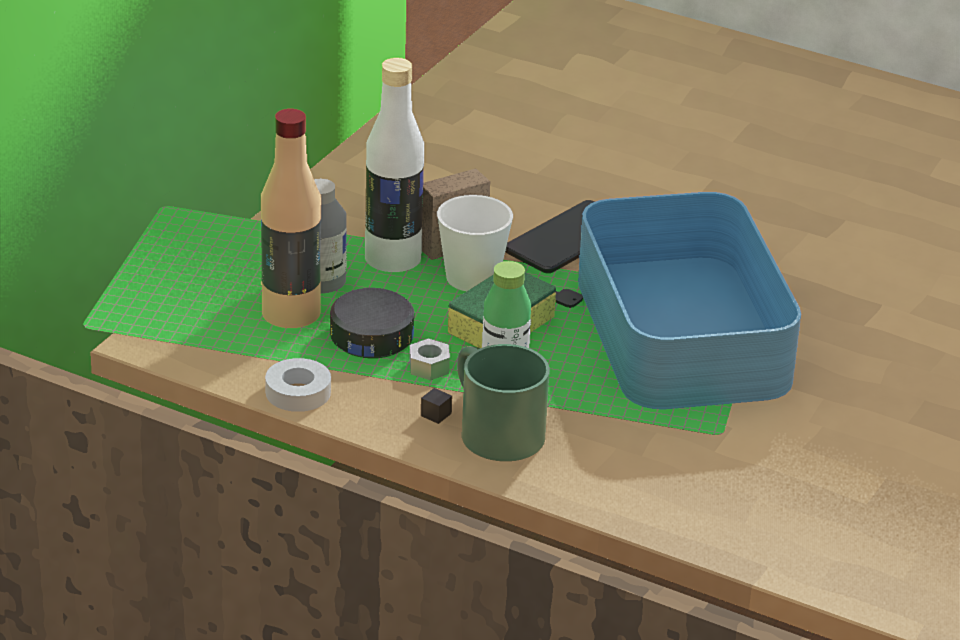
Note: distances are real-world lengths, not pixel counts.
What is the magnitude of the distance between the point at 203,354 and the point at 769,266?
0.580 meters

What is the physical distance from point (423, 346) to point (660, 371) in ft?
0.799

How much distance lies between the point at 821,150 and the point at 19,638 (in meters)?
1.121

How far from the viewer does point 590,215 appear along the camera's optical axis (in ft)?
9.323

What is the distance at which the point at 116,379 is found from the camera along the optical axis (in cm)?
273.3

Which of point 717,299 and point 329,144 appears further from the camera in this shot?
point 329,144

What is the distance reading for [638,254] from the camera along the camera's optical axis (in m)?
2.892

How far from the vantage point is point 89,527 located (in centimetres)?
240.5

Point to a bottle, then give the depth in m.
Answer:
(394,176), 2.806 m

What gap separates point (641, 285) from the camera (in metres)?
2.861

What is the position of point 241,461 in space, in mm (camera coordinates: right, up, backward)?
(-199, -118, -2269)

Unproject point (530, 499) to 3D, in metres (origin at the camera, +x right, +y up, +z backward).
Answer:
(0.047, -0.168, -2.553)

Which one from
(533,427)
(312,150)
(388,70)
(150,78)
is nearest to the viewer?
(533,427)

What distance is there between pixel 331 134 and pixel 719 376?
100.1 centimetres

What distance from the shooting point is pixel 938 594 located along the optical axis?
2.457 m

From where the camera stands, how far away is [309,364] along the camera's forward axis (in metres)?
2.691

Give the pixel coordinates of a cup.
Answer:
(473, 238)

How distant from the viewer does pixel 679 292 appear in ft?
9.357

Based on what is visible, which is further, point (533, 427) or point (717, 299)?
point (717, 299)
